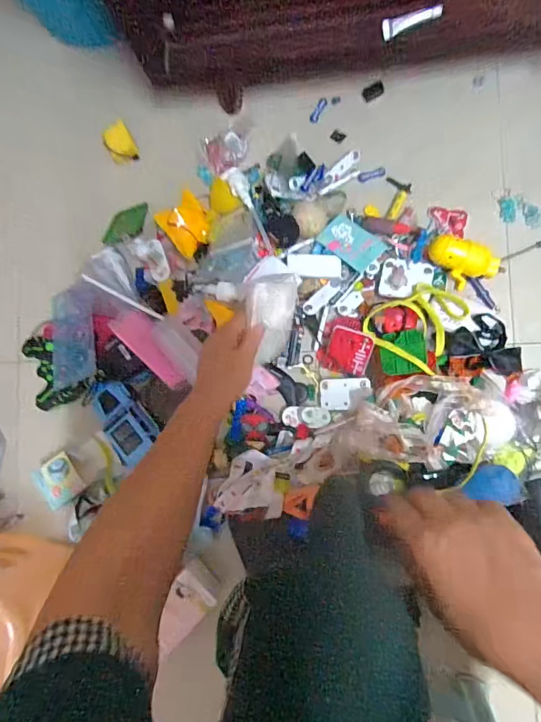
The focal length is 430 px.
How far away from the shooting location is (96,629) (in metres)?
0.247

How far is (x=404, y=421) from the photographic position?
0.593 meters

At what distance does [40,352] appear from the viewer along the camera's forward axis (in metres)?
0.689

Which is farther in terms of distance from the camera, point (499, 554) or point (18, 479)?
point (18, 479)

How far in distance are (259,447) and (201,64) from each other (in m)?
0.598

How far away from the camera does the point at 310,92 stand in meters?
0.688

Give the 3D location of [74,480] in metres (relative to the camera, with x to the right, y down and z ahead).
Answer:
(-0.303, 0.184, 0.657)

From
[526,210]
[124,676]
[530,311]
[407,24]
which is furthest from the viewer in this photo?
[530,311]

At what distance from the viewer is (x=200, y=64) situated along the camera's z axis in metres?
0.666

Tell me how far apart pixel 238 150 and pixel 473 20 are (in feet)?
1.282

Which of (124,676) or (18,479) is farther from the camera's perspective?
(18,479)

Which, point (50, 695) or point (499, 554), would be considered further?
point (499, 554)

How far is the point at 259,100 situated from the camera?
0.688 metres

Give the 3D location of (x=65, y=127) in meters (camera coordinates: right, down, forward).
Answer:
(-0.425, -0.483, 0.883)

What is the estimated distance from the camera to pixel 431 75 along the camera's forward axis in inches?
26.59

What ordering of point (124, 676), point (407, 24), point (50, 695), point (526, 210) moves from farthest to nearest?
point (526, 210)
point (407, 24)
point (124, 676)
point (50, 695)

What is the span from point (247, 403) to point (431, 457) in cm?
27.3

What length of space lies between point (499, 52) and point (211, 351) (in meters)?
0.642

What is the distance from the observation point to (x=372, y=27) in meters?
0.639

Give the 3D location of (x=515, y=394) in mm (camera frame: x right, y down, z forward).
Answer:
(352, 48, 614)

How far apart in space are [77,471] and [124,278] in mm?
317

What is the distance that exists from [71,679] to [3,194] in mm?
832

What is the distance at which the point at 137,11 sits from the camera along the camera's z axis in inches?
23.70
